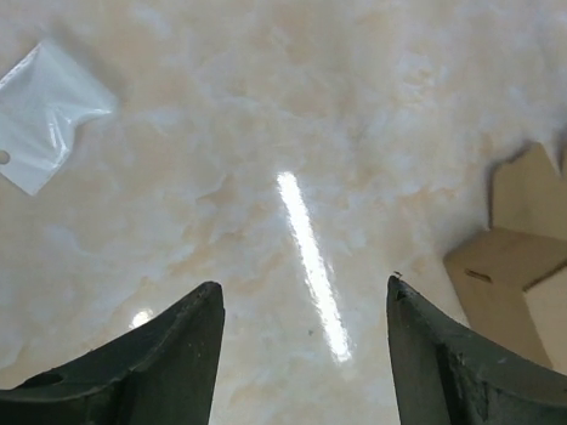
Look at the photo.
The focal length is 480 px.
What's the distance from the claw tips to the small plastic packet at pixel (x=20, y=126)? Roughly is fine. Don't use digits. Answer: One hundred ninety-eight millimetres.
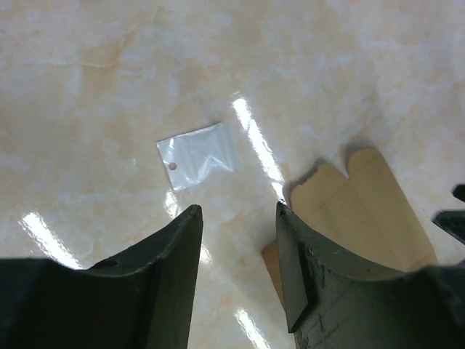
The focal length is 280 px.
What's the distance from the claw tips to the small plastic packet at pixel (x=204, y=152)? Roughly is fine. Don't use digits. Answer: One hundred fifty-one millimetres.
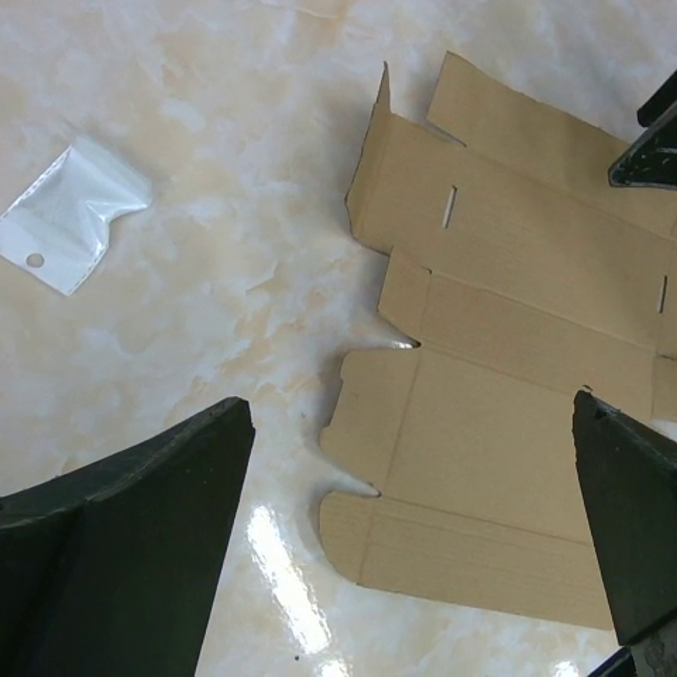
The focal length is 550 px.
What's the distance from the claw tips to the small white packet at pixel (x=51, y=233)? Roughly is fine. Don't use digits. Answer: Two hundred thirty-six millimetres.
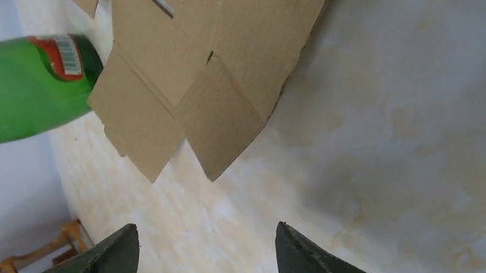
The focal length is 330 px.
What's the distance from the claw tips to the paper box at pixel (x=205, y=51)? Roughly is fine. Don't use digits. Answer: Eighty-five millimetres.
